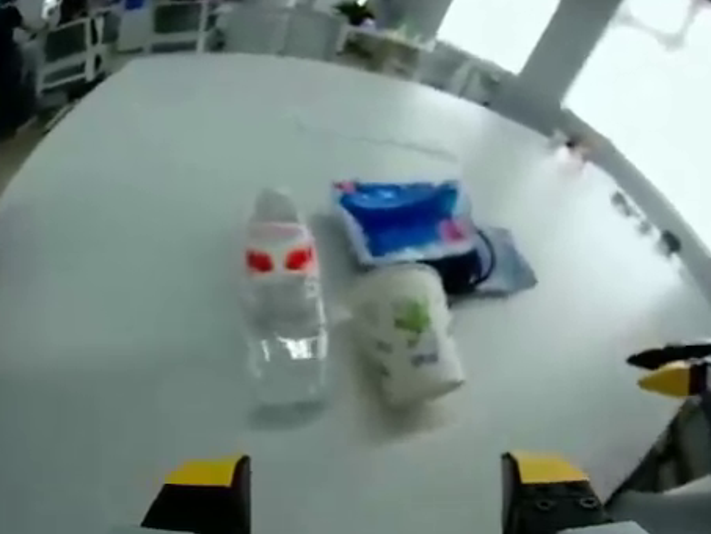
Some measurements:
[request] depth of the blue pouch located at (401, 219)
Roughly is fine.
[reply] Approximately 0.30 metres.
[request] What is the depth value of the white table located at (115, 308)? Roughly is fine.
[reply] Close to 0.21 metres.
[request] More than 0.7 metres between the camera and the flat grey-blue packet located at (507, 264)? True or false?
[reply] false
